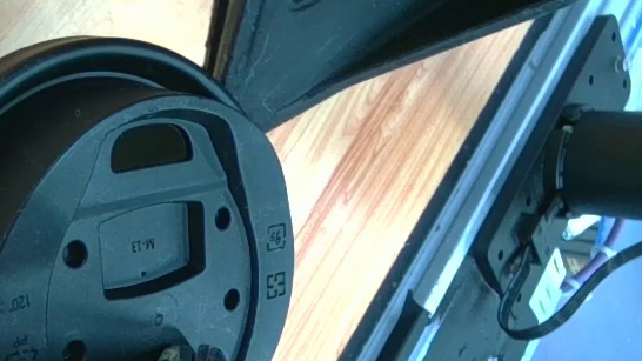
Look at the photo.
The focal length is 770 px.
how far away is point 381,220 from the camera in this shot
Tell me briefly.
14.7 inches or so.
Where along the depth axis is point 121,17, counting from the camera? Tell me briefly.
Looks like 9.7 inches.
Find the depth of point 106,319. Answer in a sentence.
It's roughly 4.8 inches from the lens.
Need the farther of point 248,186 and point 589,80 from the camera. Answer in a sentence.
Point 589,80 is further.
